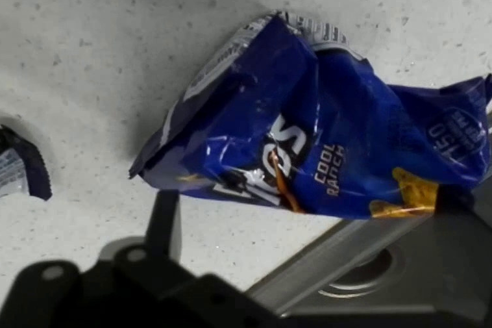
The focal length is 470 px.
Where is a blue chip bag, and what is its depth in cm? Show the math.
Position in the image: (290, 134)
Edge pixels: (181, 95), (488, 142)
Span in pixels = √((488 − 181)² + (142 − 95)²) = 311 px
Physical span ≈ 11.5 cm
Distance from the camera = focal length × physical span ÷ span in pixels = 470 × 11.5 ÷ 311 = 17.4 cm
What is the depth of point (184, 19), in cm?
19.8
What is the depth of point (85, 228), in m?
0.287
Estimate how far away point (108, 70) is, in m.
0.213
